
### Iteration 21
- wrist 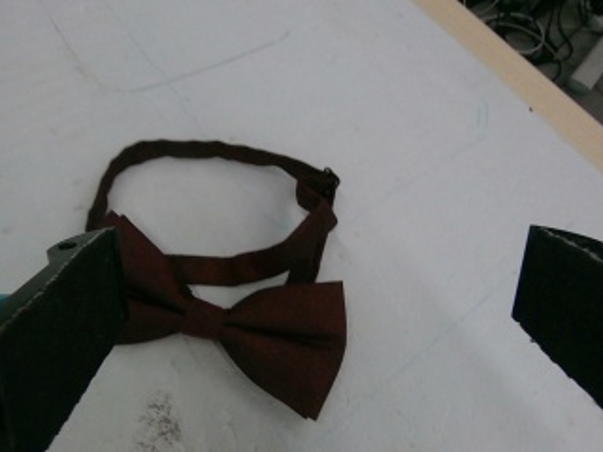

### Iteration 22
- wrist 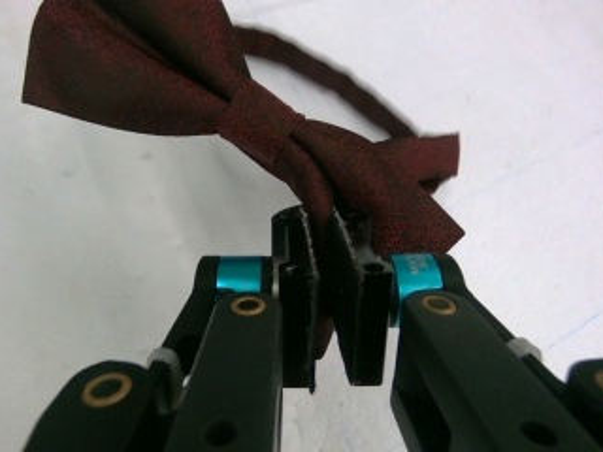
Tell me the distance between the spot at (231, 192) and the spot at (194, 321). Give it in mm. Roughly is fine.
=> About 106 millimeters
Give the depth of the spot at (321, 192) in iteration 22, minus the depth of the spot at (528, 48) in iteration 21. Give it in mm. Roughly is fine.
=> -1298 millimeters
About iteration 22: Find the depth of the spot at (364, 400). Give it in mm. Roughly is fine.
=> About 161 millimeters
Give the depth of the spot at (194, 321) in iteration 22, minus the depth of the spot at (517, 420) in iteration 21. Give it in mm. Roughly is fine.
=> -112 millimeters
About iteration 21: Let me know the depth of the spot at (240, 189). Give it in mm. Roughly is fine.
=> About 215 millimeters
